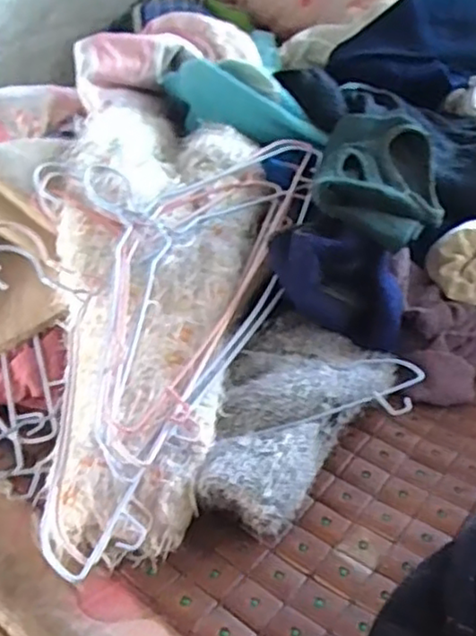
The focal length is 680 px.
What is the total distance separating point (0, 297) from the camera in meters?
0.686

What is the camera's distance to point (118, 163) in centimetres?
70.0

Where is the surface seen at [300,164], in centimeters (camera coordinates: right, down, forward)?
(7.1, -17.2, 76.7)

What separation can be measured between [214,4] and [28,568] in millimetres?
1063

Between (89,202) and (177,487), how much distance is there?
0.296m

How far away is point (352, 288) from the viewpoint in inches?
26.00

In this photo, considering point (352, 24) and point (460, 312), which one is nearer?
point (460, 312)

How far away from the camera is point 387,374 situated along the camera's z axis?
0.659 m

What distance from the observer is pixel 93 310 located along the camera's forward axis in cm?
63.3

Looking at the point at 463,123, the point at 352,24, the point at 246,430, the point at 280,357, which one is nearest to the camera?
the point at 246,430

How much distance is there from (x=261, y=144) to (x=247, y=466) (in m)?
0.398

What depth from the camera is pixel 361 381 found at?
61.6 cm

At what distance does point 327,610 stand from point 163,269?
333mm

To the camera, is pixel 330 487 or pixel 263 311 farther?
pixel 263 311

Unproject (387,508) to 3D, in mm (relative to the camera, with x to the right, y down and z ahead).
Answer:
(125, 159, 566)

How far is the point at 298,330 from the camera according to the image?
2.184 ft

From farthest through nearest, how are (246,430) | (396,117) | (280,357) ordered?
1. (396,117)
2. (280,357)
3. (246,430)

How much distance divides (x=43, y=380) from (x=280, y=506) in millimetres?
260

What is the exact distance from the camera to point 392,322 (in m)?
0.670

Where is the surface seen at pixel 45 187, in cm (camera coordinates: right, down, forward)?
(-18.5, -12.6, 66.6)

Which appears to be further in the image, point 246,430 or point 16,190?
point 16,190

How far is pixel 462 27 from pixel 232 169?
20.12 inches

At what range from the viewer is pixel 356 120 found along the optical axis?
0.765 meters
